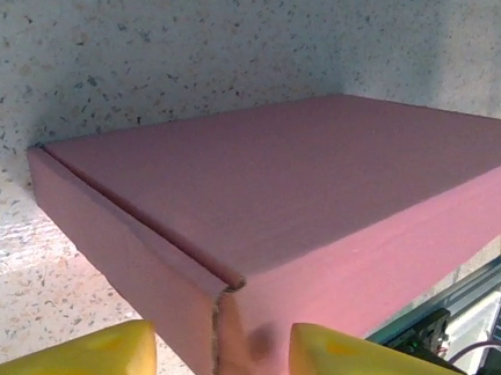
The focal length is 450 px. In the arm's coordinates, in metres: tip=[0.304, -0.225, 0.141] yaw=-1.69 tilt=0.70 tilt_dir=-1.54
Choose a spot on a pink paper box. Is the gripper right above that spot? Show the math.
Pink paper box: pixel (240, 226)
Where the gripper would land: (221, 345)
Gap right in the picture ≈ 0.013 m
Gap up in the picture ≈ 0.021 m
Picture right, in the arm's axes = (cos(yaw), sin(yaw)) = (cos(-1.69), sin(-1.69)) = (-0.119, -0.993)
Picture up, in the arm's axes = (-sin(yaw), cos(yaw)) = (0.993, -0.119)
Move = gap right × picture right + gap up × picture up = 0.013 × (-0.119, -0.993) + 0.021 × (0.993, -0.119) = (0.019, -0.015) m
Target = tip + move = (0.304, -0.225) + (0.019, -0.015) = (0.323, -0.240) m
Length of the move = √(0.019² + (-0.015)²) = 0.024 m
Lined up (within 0.02 m)? 0.024 ≥ 0.02, so no
